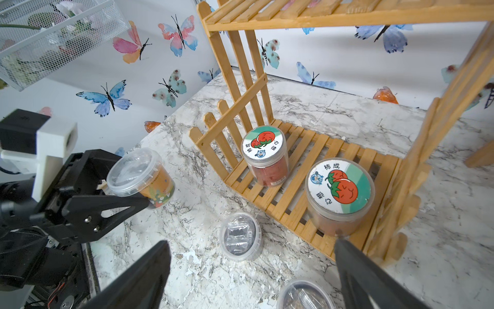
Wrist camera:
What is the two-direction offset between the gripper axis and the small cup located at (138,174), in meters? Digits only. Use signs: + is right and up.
-0.146, -0.036
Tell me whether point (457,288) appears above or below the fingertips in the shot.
below
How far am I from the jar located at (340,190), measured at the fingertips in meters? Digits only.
0.180
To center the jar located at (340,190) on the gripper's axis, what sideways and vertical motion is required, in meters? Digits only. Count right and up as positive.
0.120, -0.055
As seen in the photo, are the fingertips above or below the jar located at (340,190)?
below
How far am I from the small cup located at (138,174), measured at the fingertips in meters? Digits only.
0.197
